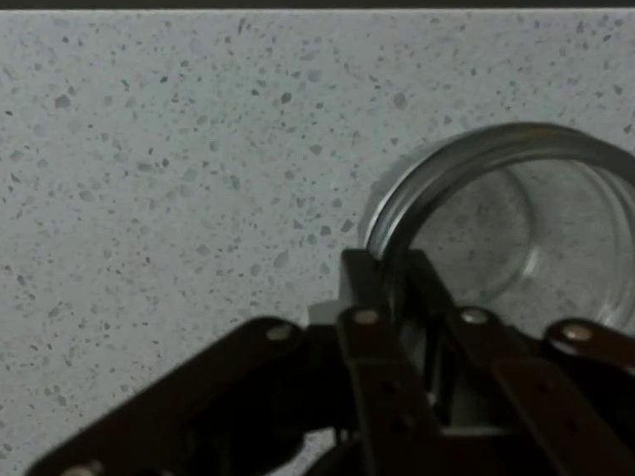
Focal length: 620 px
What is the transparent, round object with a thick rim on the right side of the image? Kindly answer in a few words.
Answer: An empty glass jar or similar container.
What is the distance between the camera and pixel <149, 28>, in mm? A rough figure will do.
Answer: Approximately 208 mm.
Depth reading at the spot located at <533, 142>, in mm? A rough figure will do.
Answer: It's about 173 mm away.
Estimate the camera's range to pixel <457, 88>. Answer in mm. A rough figure will do.
Answer: That's 226 mm.
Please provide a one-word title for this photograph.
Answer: Grasping
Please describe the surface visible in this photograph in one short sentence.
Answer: It is a smooth, pale grey surface covered with darker speckles, resembling a stone countertop.
What is the range offset of pixel <440, 90> behind pixel <223, 382>, in mm? A rough figure will do.
Answer: Something like 122 mm.
